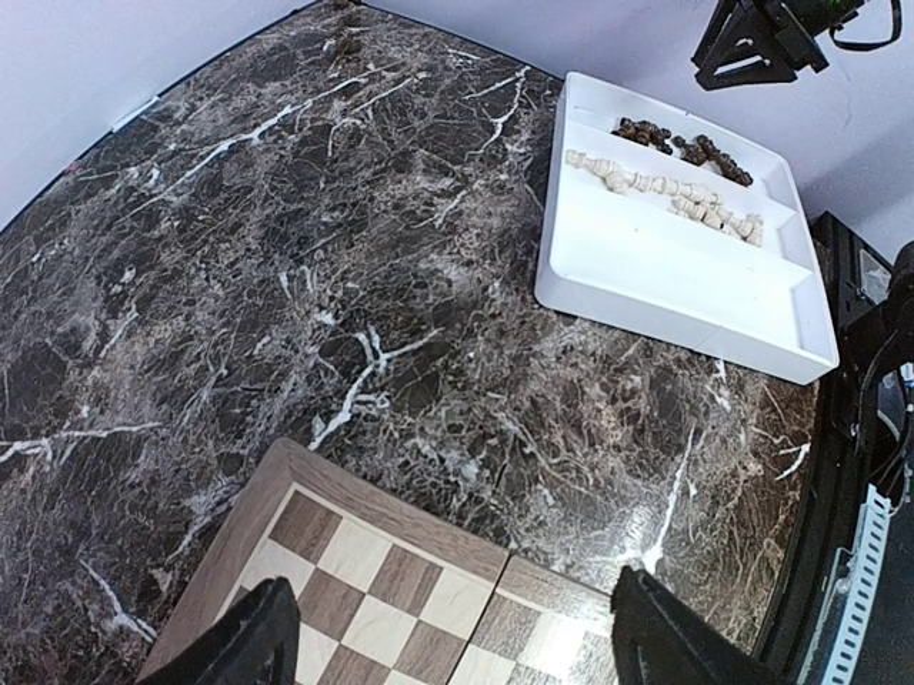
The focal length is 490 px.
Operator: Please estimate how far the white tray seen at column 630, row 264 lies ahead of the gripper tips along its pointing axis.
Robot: 29.9cm
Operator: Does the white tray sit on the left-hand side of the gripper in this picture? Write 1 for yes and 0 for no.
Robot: 0
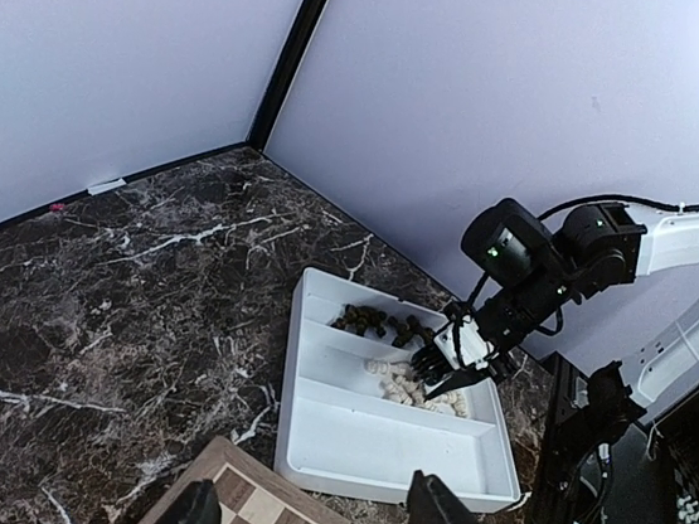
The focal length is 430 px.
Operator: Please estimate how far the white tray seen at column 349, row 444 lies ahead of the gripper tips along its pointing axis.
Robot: 24.9cm
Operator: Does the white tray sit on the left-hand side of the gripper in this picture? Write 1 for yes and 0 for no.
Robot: 0
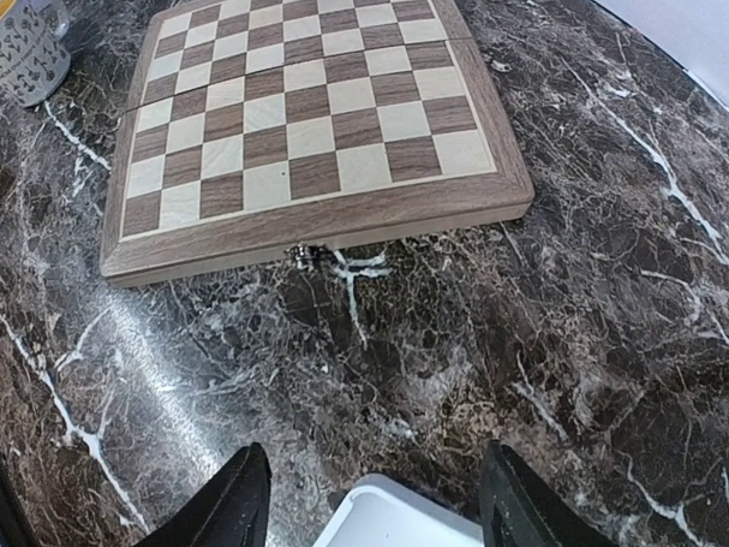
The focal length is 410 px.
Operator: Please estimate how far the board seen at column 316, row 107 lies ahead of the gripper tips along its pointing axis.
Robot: 22.1cm
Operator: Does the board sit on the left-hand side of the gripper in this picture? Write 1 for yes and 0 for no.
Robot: 1
